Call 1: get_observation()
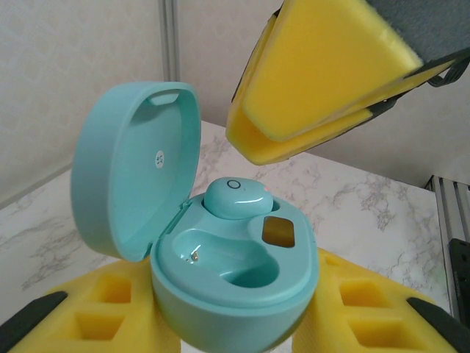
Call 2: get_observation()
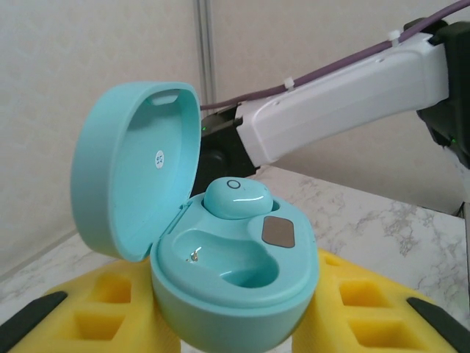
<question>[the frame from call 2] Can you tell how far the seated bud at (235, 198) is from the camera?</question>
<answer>Around 8.6 cm</answer>
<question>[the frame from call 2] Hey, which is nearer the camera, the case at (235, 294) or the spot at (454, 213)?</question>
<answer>The case at (235, 294)</answer>
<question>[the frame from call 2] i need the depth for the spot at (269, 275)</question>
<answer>Around 6.5 cm</answer>
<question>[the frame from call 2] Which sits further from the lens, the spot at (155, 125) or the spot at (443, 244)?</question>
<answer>The spot at (443, 244)</answer>
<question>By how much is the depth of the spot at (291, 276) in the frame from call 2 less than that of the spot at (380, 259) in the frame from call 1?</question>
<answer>40.5 cm</answer>
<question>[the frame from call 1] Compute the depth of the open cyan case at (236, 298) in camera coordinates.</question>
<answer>Around 5.2 cm</answer>
